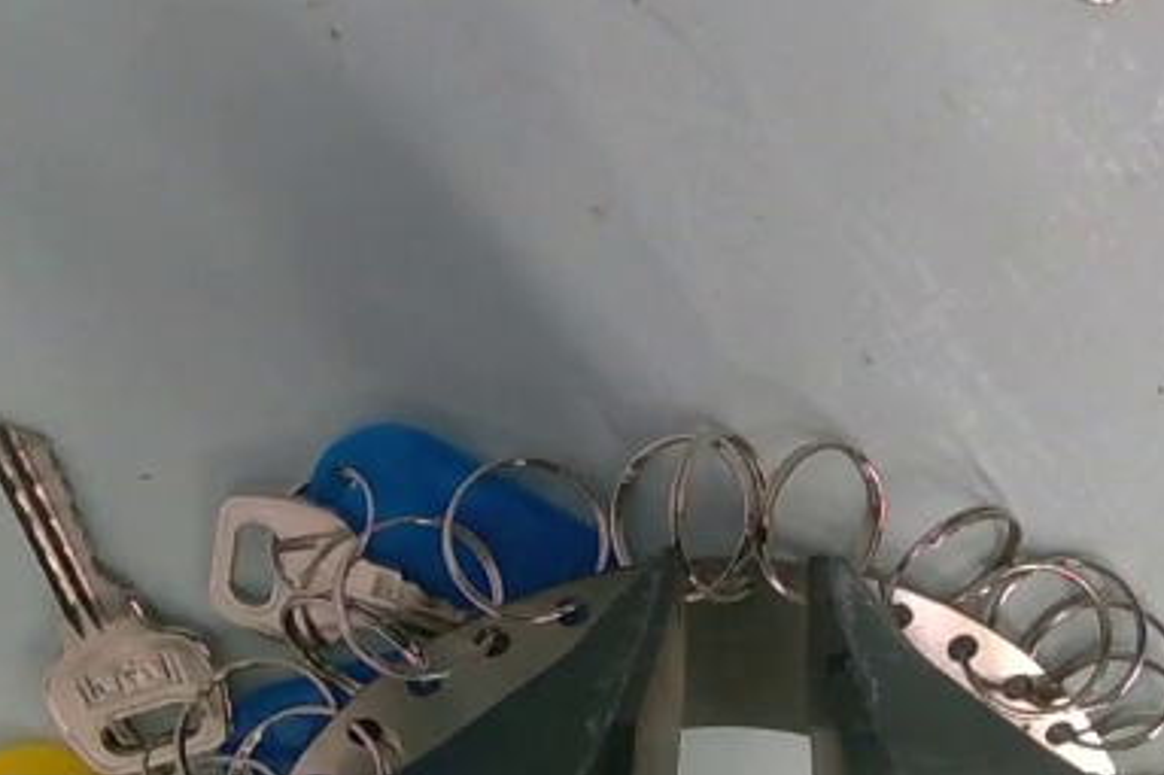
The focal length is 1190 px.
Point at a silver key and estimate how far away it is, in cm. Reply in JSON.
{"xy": [126, 685], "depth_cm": 17.0}
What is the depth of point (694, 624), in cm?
16.9
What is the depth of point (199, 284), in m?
0.154
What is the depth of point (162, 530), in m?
0.165
